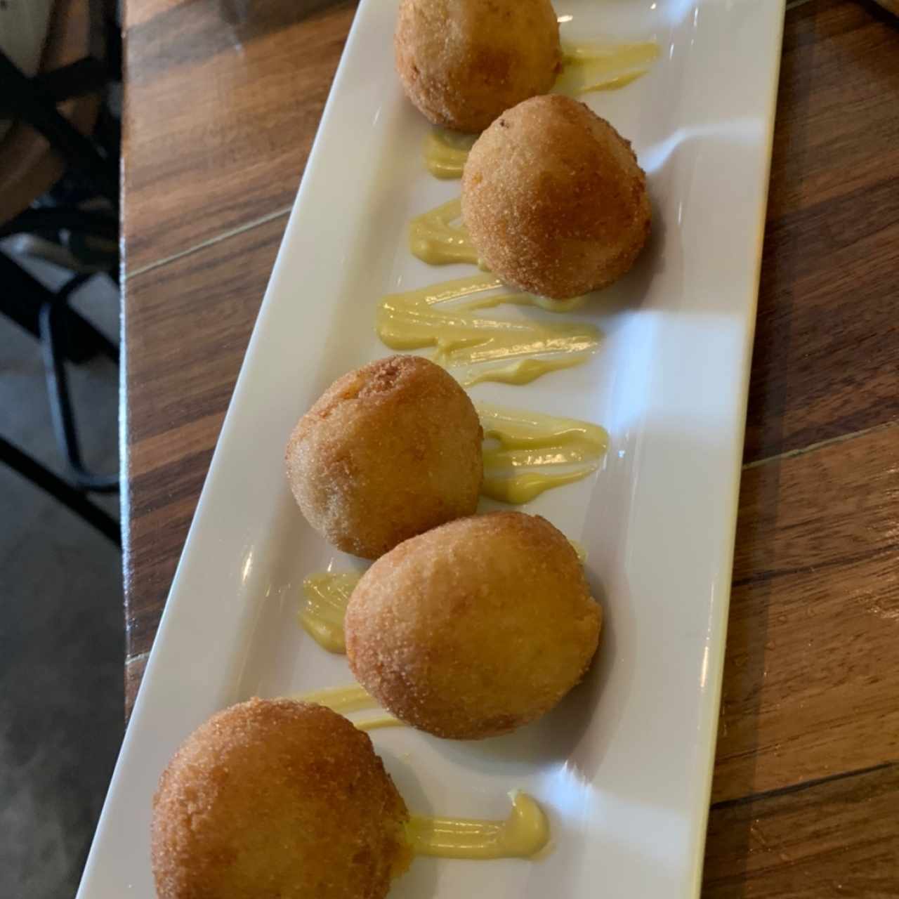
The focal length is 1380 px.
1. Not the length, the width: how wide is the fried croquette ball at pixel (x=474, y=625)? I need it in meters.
0.047m wide.
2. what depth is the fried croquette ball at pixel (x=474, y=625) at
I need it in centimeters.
I'd estimate 25.8cm.
